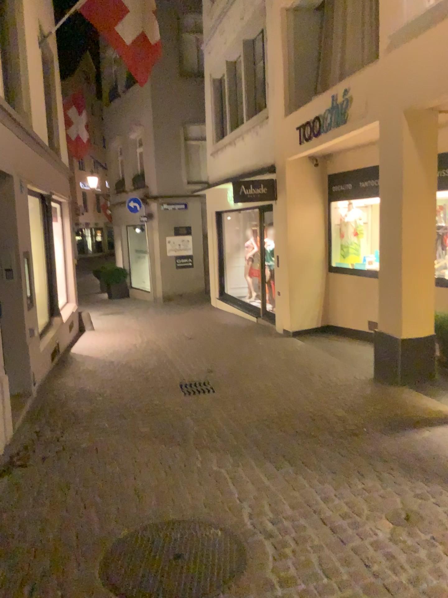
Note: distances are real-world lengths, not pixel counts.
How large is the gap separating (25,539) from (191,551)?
898 mm

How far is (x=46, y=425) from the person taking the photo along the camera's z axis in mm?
4398

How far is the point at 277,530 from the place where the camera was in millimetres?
2666

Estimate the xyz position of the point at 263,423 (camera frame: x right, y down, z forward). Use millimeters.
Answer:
(356, 1140, 4348)

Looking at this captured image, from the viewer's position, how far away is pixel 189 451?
12.5 feet

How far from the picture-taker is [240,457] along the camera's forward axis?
365 cm

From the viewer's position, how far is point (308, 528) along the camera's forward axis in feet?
8.77

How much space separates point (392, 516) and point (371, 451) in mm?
914

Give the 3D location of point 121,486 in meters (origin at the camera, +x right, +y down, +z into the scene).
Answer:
(-0.66, 1.26, 3.23)

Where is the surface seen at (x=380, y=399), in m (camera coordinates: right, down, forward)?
(1.50, 1.02, 4.73)

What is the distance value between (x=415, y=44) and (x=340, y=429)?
340cm

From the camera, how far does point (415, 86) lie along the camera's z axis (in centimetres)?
449

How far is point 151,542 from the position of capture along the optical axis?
8.52 ft

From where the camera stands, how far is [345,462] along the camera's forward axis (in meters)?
3.46

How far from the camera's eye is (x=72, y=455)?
3.74 meters
